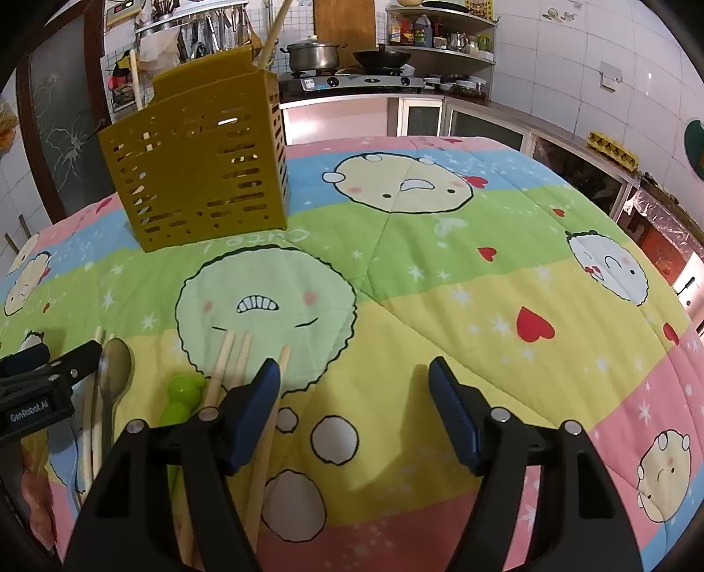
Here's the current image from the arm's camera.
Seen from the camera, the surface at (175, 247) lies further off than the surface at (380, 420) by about 3.6 inches.
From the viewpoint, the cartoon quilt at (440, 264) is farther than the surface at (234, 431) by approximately 4.1 inches.
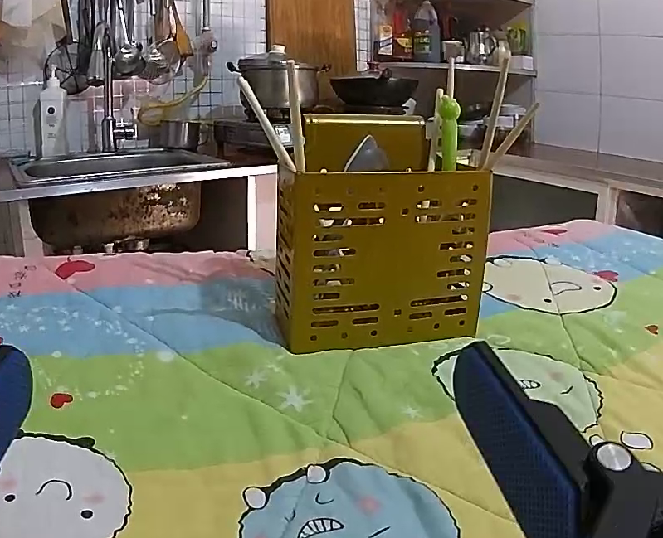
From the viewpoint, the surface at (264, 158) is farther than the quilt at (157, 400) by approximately 40.4 inches.
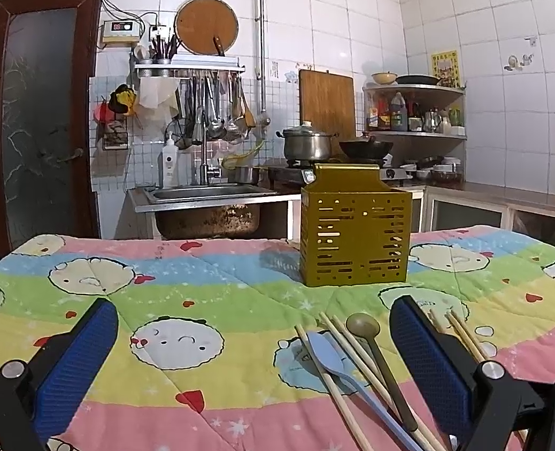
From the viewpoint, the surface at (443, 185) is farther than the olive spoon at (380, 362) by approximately 58.2 inches.
